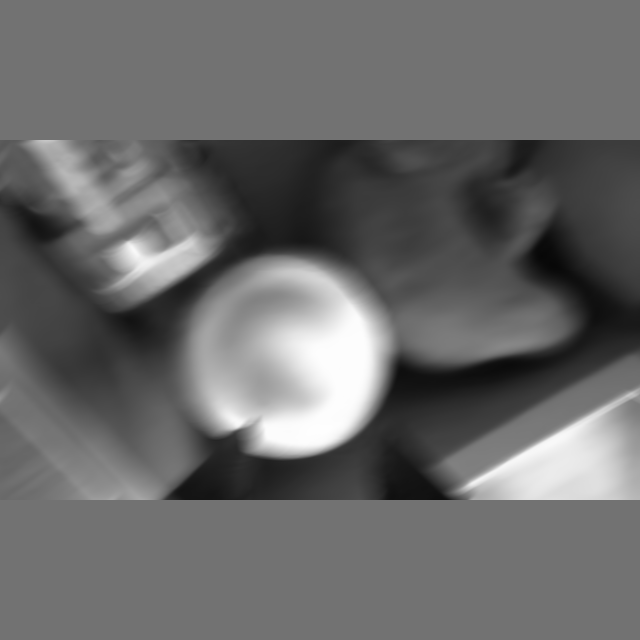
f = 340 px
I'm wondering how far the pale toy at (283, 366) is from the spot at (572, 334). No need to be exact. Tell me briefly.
Somewhere around 11 centimetres.

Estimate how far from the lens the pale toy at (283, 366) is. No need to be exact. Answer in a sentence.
I'd say 11 centimetres.

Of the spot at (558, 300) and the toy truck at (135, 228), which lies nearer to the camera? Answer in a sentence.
The toy truck at (135, 228) is nearer the lens.

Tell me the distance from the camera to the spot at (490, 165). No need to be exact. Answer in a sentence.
Its depth is about 12 centimetres.

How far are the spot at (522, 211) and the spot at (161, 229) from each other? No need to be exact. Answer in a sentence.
The distance is about 12 centimetres.

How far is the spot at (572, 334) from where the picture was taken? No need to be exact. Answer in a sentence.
It's 14 centimetres away.

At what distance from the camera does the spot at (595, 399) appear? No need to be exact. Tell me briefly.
12 centimetres from the camera.

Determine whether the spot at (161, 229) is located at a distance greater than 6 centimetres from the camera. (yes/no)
Yes.

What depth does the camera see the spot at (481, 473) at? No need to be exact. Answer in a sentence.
It's about 12 centimetres away.

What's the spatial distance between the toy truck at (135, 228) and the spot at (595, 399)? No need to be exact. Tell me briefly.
Just about 16 centimetres.

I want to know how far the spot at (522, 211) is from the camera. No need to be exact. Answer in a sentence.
Its depth is about 12 centimetres.

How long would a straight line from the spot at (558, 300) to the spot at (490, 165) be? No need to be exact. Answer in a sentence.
It comes to 6 centimetres.

